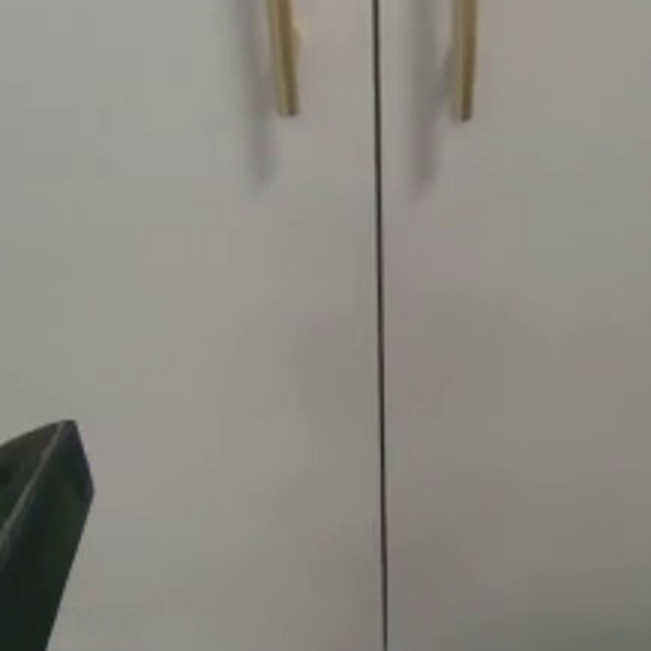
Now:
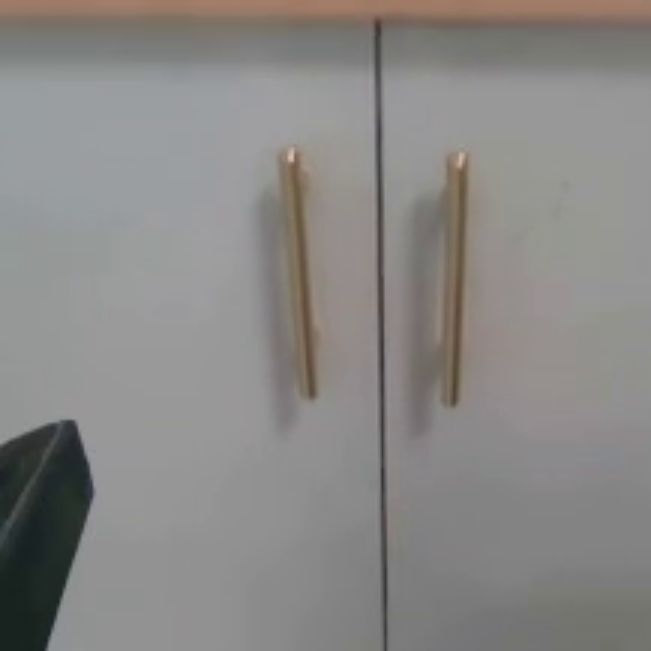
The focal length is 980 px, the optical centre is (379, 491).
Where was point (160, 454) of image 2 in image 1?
[114, 220]
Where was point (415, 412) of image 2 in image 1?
[418, 152]
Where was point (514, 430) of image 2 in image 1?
[539, 175]
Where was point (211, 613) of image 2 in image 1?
[181, 444]
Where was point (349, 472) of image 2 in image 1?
[340, 241]
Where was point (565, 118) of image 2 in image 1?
out of view
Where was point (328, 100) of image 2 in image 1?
out of view
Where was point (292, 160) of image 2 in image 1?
out of view
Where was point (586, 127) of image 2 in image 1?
out of view
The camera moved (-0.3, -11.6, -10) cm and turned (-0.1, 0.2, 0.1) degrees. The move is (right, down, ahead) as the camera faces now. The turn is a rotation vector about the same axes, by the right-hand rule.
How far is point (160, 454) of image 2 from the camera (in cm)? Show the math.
Same point in image 1: (114, 220)
Lens distortion: small
Without the rotation = (114, 220) rotated by (0.1, -0.2, -0.1) degrees = (110, 218)
Disparity in y = 218 − 454 = -236 px
Pixels from centre = 218 − 491 = -273 px
Depth = (focal length × move down − pixels from centre × move ahead) / disparity = (980 × (-11.6) − (-273) × (-10)) / (-236) = (-11368 − 2730) / (-236) = -14098 / (-236) = 59.7 cm
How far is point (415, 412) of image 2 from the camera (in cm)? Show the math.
Same point in image 1: (418, 152)
Lens distortion: small
Without the rotation = (418, 152) rotated by (0.1, -0.2, -0.1) degrees = (414, 150)
Disparity in y = 150 − 412 = -262 px
Pixels from centre = 150 − 491 = -341 px
Depth = (focal length × move down − pixels from centre × move ahead) / disparity = (980 × (-11.6) − (-341) × (-10)) / (-262) = (-11368 − 3410) / (-262) = -14778 / (-262) = 56.4 cm
